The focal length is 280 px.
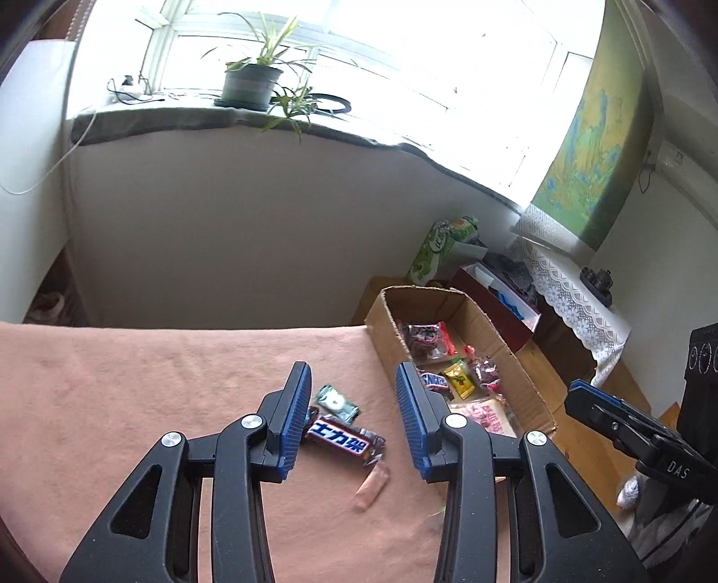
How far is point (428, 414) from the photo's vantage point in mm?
84

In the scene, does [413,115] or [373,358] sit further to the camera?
[413,115]

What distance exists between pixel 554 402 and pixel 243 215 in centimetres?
117.2

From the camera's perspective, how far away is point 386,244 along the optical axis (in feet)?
2.834

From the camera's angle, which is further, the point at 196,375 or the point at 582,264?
the point at 582,264

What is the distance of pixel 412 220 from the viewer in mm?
834

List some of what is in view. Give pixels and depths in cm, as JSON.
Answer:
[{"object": "green packet", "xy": [338, 402], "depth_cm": 26.7}, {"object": "pink sachet", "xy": [373, 487], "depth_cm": 20.3}]

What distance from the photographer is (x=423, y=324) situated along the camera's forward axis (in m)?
0.422

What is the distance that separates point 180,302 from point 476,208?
3.378ft

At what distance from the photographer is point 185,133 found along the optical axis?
425mm

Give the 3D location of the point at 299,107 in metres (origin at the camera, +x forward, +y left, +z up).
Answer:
(0.412, 0.100, 0.350)

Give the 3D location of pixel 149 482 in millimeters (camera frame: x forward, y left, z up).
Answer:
(46, 55, -50)

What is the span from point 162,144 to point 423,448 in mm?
664

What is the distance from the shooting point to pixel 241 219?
2.039 feet

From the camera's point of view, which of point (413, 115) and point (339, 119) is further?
point (413, 115)

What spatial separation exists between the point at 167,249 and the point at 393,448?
673mm

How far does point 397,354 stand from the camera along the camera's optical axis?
0.288m

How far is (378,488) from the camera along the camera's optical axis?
0.207 m
